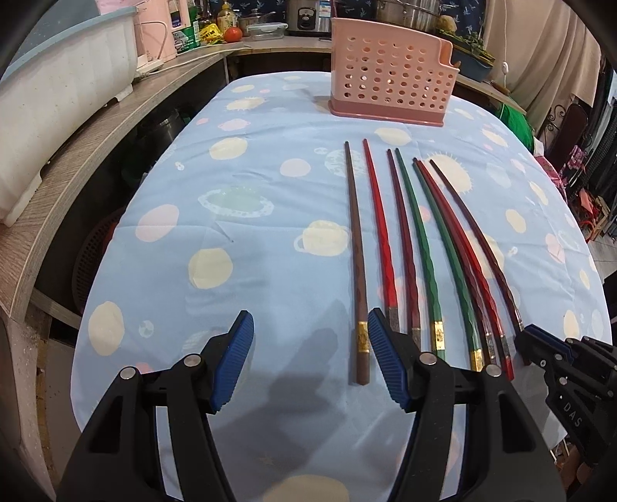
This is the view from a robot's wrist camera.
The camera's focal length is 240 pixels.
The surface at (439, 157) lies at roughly 0.246 m from the camera.
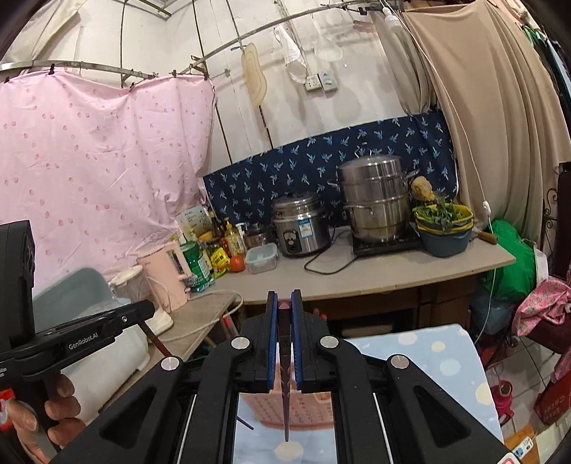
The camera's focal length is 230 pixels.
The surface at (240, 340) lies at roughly 0.077 m from the camera.
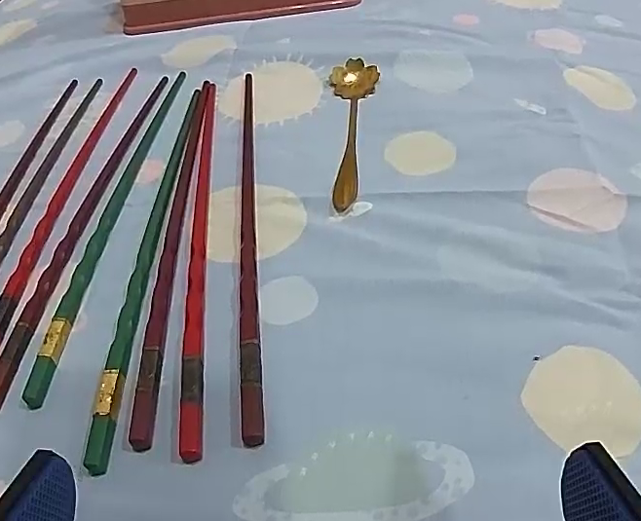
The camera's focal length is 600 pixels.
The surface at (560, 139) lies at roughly 0.295 m from the camera.
